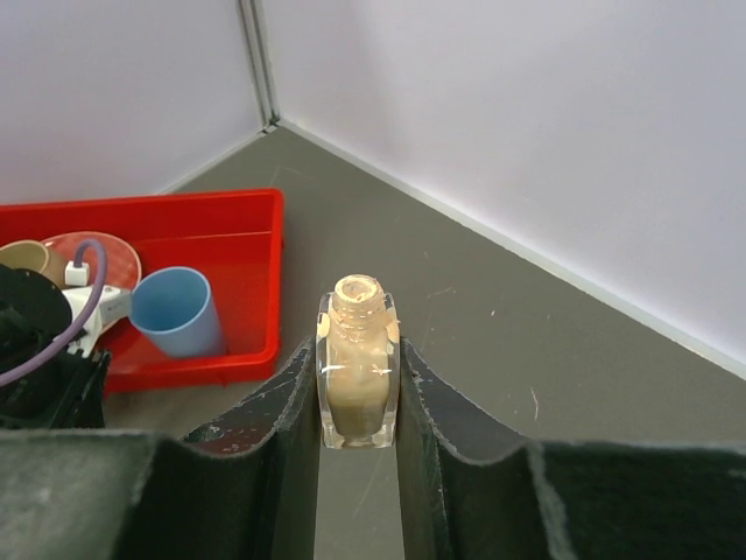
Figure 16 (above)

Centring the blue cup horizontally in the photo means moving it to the right.
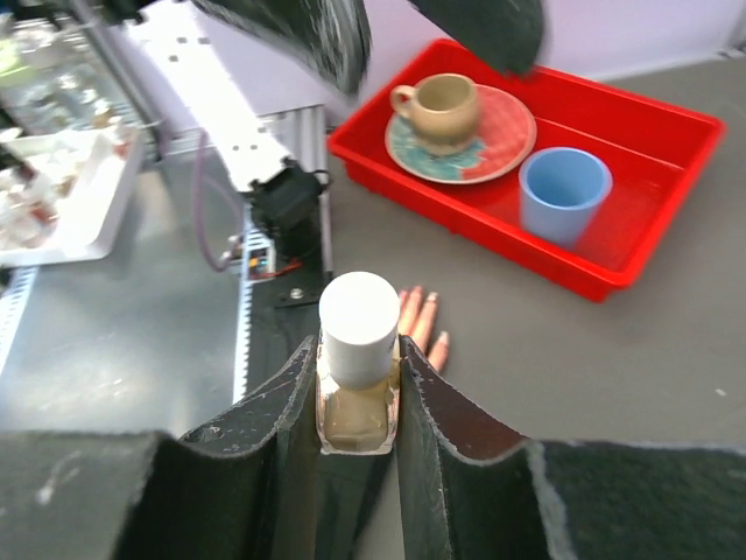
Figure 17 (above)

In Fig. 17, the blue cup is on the right.
